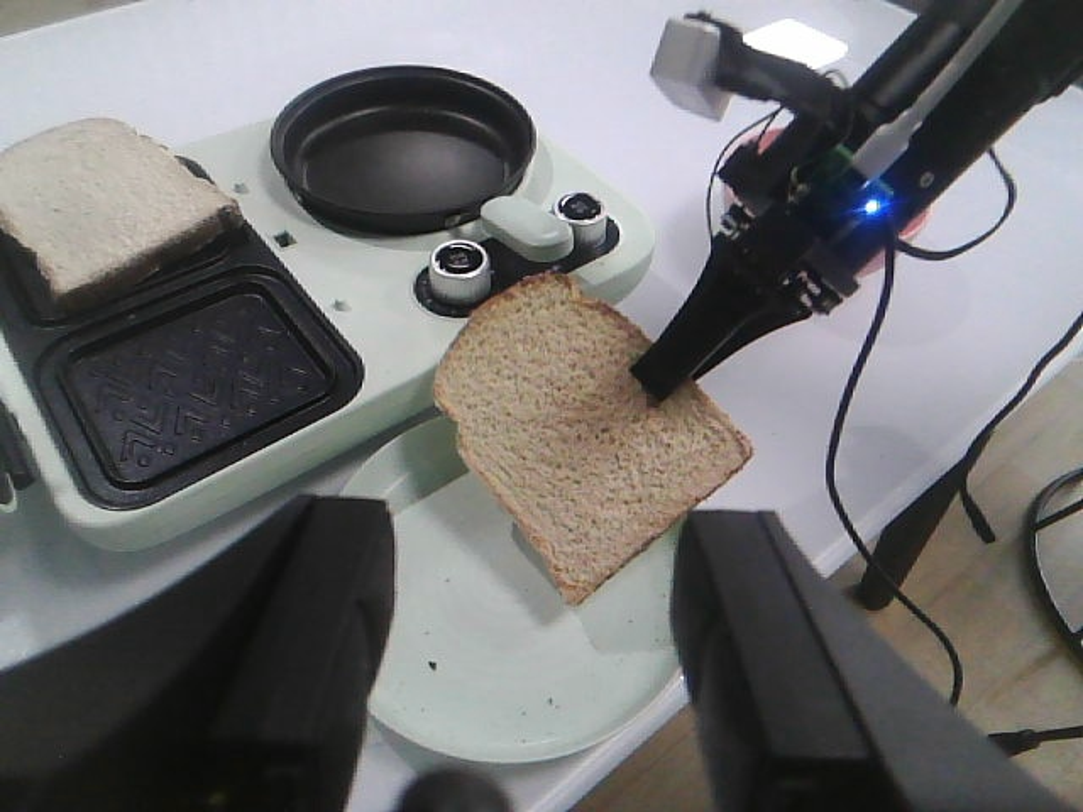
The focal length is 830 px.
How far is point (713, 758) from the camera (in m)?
0.093
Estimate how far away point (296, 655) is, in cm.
8.3
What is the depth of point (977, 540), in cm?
135.4
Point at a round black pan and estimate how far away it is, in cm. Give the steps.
Pixel: (384, 151)
Edge pixels: (271, 149), (533, 149)
Size in the image = 533 - 271 = 262 px
Real size ≈ 16.2 cm
Depth = focal length · real size / size in the image = 830 · 16.2 / 262 = 51.3 cm
